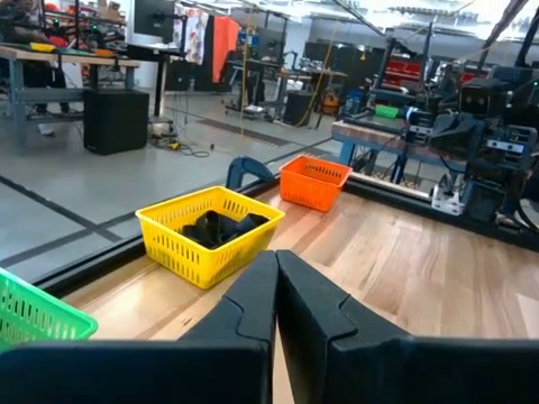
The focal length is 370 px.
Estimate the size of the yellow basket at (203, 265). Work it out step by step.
True size: about 16.7 cm
Opposite edges: (148, 256), (283, 215)
Apparent size = sqrt((283 - 148)^2 + (256 - 215)^2) = 141 px
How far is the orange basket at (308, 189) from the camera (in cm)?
64.1
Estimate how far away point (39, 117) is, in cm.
334.3
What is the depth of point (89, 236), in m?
2.082
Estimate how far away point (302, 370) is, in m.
0.075
